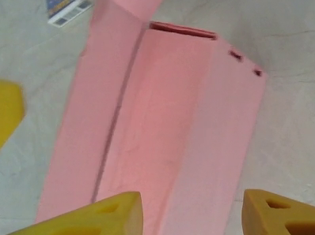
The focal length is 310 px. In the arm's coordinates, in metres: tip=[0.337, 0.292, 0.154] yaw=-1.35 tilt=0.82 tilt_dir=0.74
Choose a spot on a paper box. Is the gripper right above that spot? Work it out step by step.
Paper box: pixel (167, 138)
Where the gripper would land: (286, 181)
Offset right in the picture: about -0.032 m
Offset up in the picture: about 0.025 m
Picture right, in the arm's axes = (cos(yaw), sin(yaw)) = (cos(-1.35), sin(-1.35)) = (0.219, -0.976)
Picture up, in the arm's axes = (-sin(yaw), cos(yaw)) = (0.976, 0.219)
Move = offset right * picture right + offset up * picture up = -0.032 * (0.219, -0.976) + 0.025 * (0.976, 0.219) = (0.017, 0.037) m
Target = tip + move = (0.337, 0.292) + (0.017, 0.037) = (0.354, 0.329) m
Length of the move = sqrt(0.017^2 + 0.037^2) = 0.041 m
Lined up (within 0.02 m)? 0.041 >= 0.02, so no
